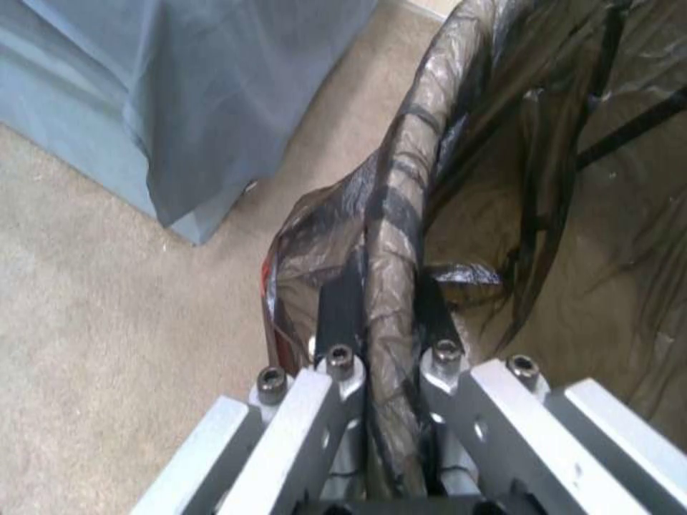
Would you say the surface at (124, 493) lies more than 0.19 m from where the camera is?
A: No
B: Yes
Answer: B: Yes
What is the distance between the camera and the surface at (180, 331)?
A: 0.788 m
B: 0.439 m
Answer: B: 0.439 m
Looking at this photo, what's the depth of the surface at (50, 430)?
A: 0.365 m
B: 0.575 m
Answer: A: 0.365 m
